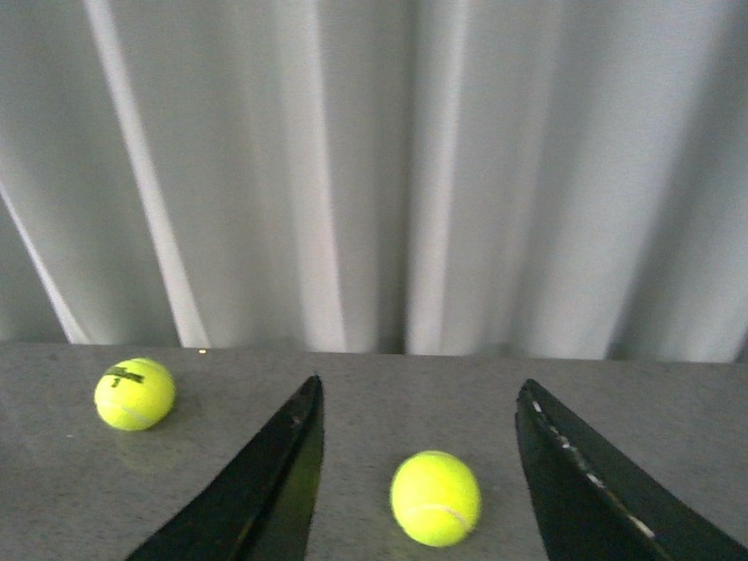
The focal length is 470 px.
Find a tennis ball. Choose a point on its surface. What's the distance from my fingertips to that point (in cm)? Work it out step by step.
Where the fingertips would meet: pixel (411, 390), depth: about 10.0 cm
Tennis ball: pixel (133, 396), depth: about 43.4 cm
Forward = object depth - fingertip depth = 43.4 - 10.0 = 33.4 cm
Right of the fingertips: about -23.4 cm
Down from the fingertips: about 8.1 cm
Distance = sqrt(forward^2 + right^2 + down^2) = sqrt(33.4^2 + (-23.4)^2 + 8.1^2) = 41.6 cm
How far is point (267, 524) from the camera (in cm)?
6.3
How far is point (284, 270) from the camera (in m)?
0.537
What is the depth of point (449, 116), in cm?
39.5
